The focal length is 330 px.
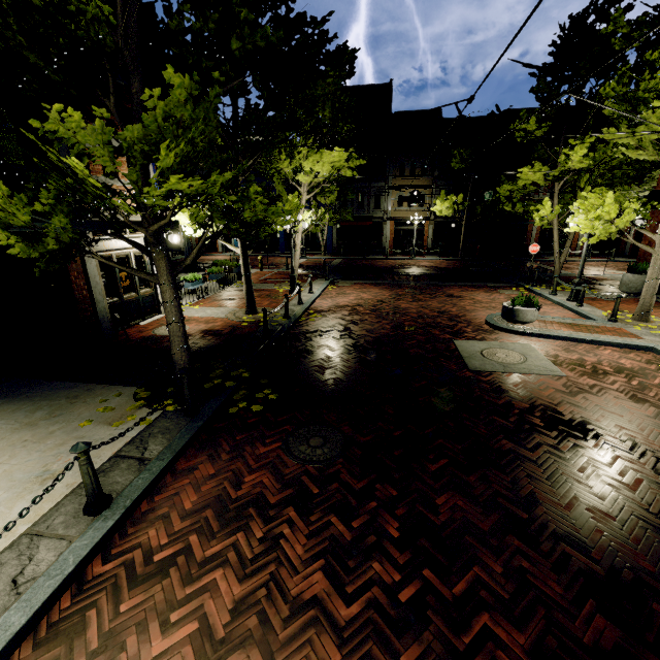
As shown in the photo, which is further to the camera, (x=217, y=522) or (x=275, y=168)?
(x=275, y=168)

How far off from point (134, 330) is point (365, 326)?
725cm

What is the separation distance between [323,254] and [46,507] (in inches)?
1122

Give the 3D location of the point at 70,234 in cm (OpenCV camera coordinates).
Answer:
(-391, -144, 497)

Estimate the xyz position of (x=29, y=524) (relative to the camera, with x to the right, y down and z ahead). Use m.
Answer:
(-3.34, 2.16, 3.66)

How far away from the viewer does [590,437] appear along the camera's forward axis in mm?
5266

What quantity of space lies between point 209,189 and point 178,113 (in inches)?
47.1

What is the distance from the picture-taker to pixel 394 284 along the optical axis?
58.7 ft

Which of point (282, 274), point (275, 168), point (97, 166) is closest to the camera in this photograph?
point (97, 166)

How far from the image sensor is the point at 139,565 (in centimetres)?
336

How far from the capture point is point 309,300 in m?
13.7

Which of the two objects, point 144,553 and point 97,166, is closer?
point 144,553

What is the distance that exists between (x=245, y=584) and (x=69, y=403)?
16.6 feet

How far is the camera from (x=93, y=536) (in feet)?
11.5

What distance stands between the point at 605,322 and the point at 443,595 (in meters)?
11.1

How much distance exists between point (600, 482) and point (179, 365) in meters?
6.95

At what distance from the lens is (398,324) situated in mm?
11023

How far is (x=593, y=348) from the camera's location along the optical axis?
8898 millimetres

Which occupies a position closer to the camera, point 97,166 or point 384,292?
point 97,166

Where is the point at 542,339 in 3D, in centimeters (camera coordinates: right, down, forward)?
(615, 28, 953)

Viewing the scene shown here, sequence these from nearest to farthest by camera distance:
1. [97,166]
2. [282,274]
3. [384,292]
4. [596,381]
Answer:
1. [596,381]
2. [97,166]
3. [384,292]
4. [282,274]

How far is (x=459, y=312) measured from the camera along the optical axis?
12.3 m

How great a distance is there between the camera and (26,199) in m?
4.61
